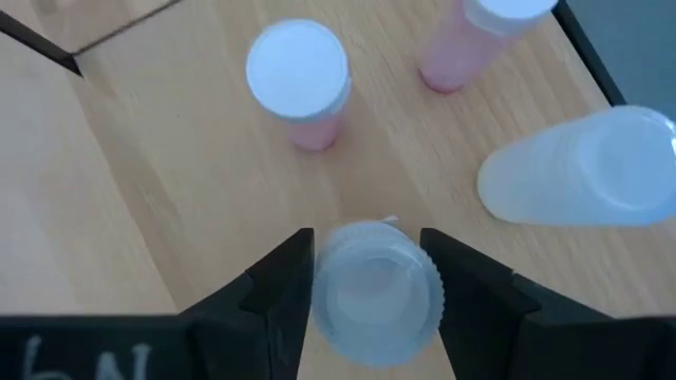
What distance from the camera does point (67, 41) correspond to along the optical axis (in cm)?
20.2

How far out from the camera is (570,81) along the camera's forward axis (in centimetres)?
14.7

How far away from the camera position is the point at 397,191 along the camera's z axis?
0.479 ft

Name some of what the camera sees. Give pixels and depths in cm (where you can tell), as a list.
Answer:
- light-wood shelf [190, 201]: 14.8 cm
- small clear ridged-cap bottle [376, 298]

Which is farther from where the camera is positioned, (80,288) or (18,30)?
(80,288)

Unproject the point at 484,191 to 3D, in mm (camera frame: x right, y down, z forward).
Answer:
(60, 2, 139)

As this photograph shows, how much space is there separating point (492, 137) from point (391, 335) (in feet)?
0.33

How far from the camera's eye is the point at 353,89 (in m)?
0.15

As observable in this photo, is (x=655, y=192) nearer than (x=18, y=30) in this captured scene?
Yes

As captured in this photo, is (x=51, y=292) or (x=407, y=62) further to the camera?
(x=51, y=292)

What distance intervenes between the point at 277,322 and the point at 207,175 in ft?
0.33

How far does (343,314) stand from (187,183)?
97mm

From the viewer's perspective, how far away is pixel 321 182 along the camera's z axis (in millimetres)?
147

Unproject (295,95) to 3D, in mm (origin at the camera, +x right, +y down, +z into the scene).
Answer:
(-10, -23, 87)

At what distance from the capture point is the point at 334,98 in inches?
3.51

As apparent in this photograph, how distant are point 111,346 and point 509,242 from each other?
0.475 feet

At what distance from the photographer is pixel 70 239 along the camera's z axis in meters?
0.19

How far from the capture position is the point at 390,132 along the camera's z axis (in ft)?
0.49
